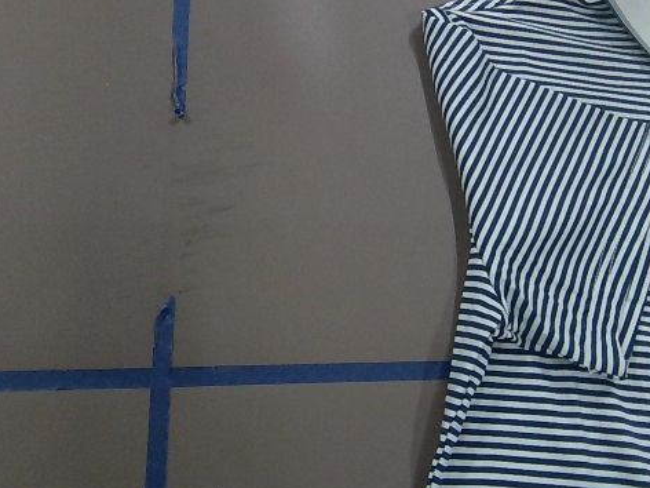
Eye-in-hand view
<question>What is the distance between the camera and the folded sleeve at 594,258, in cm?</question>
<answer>36.7 cm.</answer>
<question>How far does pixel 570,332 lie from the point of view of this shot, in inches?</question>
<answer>13.4 in.</answer>
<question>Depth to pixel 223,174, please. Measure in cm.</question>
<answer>36.6 cm.</answer>
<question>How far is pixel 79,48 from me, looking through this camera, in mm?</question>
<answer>386 mm.</answer>
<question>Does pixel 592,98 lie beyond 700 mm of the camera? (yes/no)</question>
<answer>No.</answer>
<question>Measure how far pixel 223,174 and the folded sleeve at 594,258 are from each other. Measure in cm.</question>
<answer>21.9 cm.</answer>
